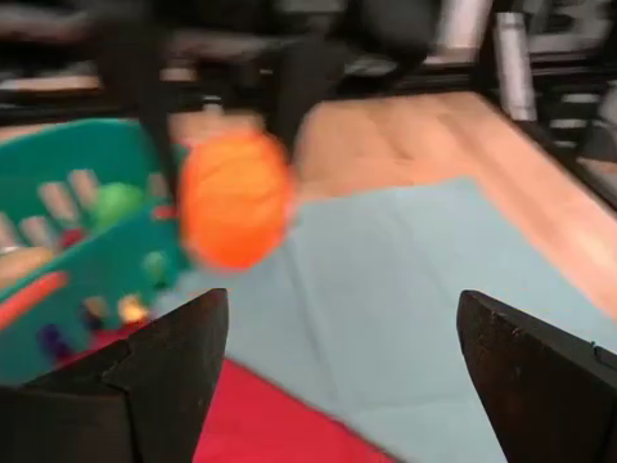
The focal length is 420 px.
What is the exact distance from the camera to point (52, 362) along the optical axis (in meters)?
0.268

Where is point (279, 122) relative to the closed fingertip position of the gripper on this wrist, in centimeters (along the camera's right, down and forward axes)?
(-2.2, -6.5, 6.3)

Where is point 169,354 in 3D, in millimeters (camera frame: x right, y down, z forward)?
(-24, 21, 70)

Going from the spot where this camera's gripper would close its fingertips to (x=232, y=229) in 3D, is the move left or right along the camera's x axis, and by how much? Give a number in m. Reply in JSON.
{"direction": "left", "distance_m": 0.039}

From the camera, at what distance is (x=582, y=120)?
2.267 feet

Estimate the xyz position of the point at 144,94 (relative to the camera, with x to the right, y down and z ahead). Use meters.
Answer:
(-0.061, -0.051, 0.154)

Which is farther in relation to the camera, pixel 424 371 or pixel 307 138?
pixel 307 138

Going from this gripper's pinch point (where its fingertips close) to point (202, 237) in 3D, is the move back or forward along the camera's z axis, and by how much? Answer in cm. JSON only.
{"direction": "forward", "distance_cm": 4.9}

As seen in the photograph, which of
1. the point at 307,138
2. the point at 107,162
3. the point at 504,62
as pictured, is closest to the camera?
the point at 107,162

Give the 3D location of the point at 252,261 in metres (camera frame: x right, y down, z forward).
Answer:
(-0.022, 0.012, 0.167)

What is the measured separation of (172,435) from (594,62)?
0.835 meters

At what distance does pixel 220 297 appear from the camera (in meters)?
0.099

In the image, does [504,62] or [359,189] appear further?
[504,62]

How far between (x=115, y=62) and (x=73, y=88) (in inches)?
22.61

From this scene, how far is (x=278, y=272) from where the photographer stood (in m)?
0.351

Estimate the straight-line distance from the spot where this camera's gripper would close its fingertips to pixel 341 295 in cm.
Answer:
22.6

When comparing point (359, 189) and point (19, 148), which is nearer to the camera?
point (19, 148)

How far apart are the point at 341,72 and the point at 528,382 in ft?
0.481

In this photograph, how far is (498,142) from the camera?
1.734 ft

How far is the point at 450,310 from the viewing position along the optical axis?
1.049 ft

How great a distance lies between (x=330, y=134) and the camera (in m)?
0.539

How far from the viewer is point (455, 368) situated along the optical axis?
0.280 meters

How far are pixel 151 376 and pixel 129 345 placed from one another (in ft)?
0.037

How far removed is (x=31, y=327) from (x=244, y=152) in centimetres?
17.9

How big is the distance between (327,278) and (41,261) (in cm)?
22.7

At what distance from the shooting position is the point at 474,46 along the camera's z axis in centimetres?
61.3

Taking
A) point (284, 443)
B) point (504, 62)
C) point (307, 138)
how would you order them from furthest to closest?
point (504, 62)
point (307, 138)
point (284, 443)
